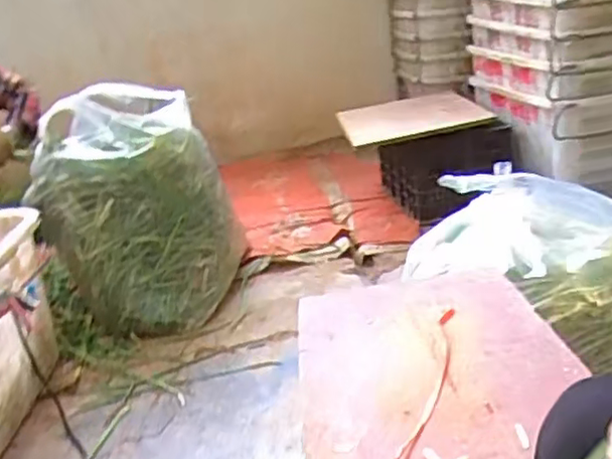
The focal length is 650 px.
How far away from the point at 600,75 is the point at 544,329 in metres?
1.29

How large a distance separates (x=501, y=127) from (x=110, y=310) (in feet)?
4.17

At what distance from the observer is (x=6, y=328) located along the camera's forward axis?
47.93 inches

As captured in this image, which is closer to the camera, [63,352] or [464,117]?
[63,352]

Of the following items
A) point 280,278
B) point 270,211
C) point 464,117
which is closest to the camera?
point 280,278

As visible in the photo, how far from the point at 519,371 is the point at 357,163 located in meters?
1.76

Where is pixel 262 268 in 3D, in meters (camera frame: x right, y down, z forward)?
(-0.122, 0.108, 1.825)

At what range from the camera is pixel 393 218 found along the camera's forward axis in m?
2.02

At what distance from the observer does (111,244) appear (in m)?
1.51

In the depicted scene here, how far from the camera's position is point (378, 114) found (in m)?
2.04

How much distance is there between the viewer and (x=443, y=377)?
0.76 m

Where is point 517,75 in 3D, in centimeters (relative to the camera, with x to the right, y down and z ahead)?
(66.3, -48.0, 202.7)

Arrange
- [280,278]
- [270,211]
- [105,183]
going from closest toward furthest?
[105,183], [280,278], [270,211]

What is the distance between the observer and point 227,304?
65.01 inches

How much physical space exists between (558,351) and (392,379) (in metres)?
0.20

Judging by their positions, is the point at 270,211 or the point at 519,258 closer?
the point at 519,258

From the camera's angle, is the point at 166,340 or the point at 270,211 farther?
the point at 270,211

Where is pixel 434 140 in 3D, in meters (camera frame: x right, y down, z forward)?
(0.394, -0.274, 1.995)

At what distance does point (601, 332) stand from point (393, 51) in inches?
67.13

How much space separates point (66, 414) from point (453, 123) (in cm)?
132.1

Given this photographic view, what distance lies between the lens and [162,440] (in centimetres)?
122.1

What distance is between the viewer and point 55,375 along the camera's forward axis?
1451 mm

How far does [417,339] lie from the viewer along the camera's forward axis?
2.803 ft
